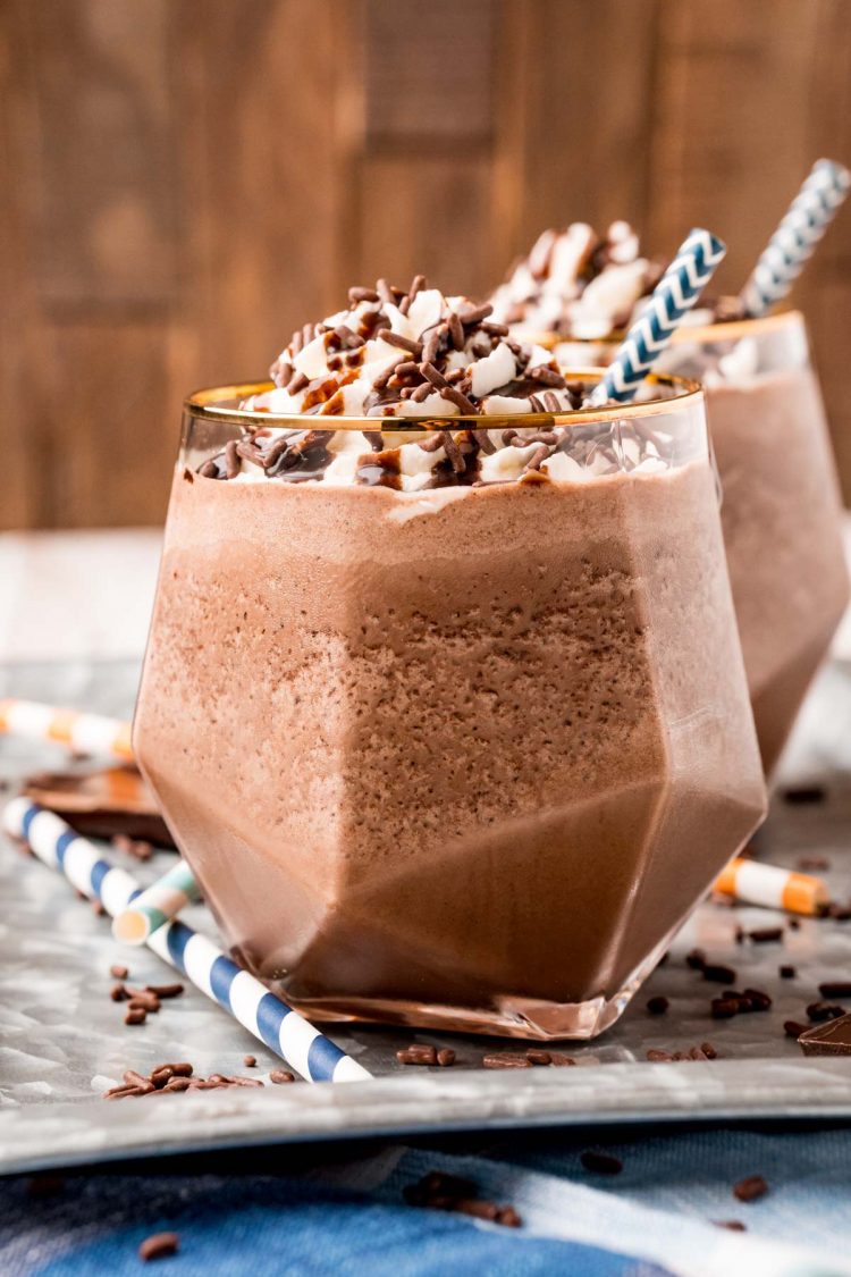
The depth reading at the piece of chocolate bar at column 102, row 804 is 49.5 cm.
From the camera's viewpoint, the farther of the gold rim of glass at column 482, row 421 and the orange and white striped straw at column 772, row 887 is the orange and white striped straw.
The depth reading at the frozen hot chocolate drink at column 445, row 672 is 37.1 cm.
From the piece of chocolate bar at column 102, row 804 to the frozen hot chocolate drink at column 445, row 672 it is 14.6 cm.
